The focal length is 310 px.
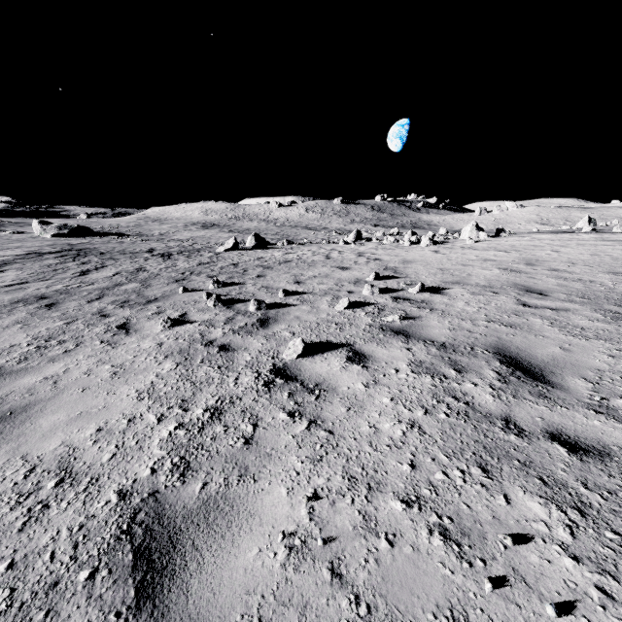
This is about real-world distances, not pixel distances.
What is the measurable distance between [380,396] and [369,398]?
0.13m

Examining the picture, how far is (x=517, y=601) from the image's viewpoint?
1499 mm

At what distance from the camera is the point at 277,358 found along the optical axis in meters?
4.32

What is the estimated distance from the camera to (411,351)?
4.29 metres

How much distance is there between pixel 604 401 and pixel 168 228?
67220 millimetres

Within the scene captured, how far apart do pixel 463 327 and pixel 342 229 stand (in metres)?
56.8

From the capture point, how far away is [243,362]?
4227 millimetres

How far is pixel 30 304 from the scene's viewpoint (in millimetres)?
8617

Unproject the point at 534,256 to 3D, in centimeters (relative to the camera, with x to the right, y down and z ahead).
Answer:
(796, -196, 1110)

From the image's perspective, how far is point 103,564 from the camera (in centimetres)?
176

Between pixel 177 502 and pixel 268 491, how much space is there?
621 mm

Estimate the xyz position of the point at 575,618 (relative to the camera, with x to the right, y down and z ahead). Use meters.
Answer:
(1.21, 1.41, 1.43)

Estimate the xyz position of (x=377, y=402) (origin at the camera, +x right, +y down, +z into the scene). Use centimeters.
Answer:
(67, 93, 315)

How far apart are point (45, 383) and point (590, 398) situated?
6172 millimetres

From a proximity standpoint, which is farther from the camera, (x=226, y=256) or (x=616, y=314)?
(x=226, y=256)

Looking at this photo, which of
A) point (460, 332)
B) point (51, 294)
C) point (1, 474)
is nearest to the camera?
point (1, 474)

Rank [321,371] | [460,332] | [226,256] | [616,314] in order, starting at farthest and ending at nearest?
[226,256] > [616,314] > [460,332] > [321,371]

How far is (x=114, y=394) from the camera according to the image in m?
3.58

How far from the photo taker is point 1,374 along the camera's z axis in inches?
168

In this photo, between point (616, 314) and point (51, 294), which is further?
point (51, 294)

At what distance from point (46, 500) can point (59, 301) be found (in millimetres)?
8609

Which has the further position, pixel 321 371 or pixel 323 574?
pixel 321 371

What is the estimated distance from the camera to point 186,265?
16266 millimetres
